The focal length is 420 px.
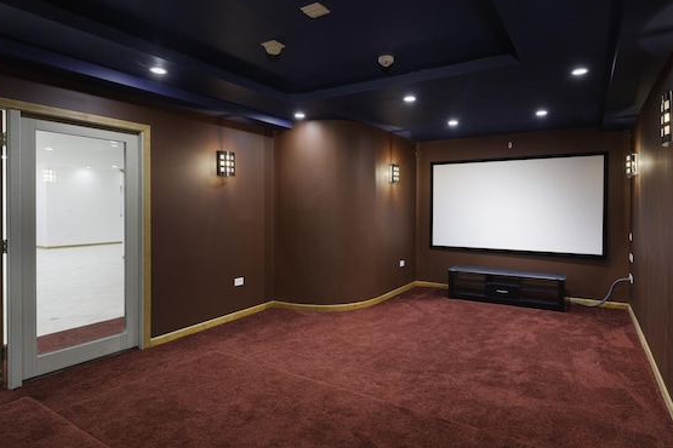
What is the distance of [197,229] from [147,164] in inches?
35.0

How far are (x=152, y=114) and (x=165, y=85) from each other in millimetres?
394

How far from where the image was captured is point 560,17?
2495 millimetres

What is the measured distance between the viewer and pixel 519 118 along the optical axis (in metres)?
5.30

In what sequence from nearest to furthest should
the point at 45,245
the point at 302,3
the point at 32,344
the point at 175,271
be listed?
1. the point at 302,3
2. the point at 32,344
3. the point at 175,271
4. the point at 45,245

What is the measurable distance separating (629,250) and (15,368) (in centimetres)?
681

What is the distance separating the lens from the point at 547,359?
150 inches

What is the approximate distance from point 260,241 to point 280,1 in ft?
11.3

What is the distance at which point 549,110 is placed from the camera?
489 centimetres

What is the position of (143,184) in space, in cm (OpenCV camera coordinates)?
(-185, -38, 412)

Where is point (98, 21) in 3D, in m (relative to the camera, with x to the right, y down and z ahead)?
(-1.61, -1.38, 2.93)

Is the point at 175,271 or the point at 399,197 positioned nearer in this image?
the point at 175,271

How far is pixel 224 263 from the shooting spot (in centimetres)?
506

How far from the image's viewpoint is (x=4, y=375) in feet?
10.9

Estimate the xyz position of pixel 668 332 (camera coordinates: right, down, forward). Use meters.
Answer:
(2.33, 0.76, 2.86)

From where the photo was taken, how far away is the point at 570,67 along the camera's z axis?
3.36m

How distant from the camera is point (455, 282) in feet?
21.8

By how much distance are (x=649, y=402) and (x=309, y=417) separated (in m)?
2.41

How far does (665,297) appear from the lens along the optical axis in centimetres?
300

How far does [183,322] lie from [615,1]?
180 inches

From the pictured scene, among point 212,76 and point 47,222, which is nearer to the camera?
point 212,76

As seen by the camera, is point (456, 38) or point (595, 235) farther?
point (595, 235)

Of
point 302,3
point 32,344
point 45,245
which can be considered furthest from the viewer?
point 45,245
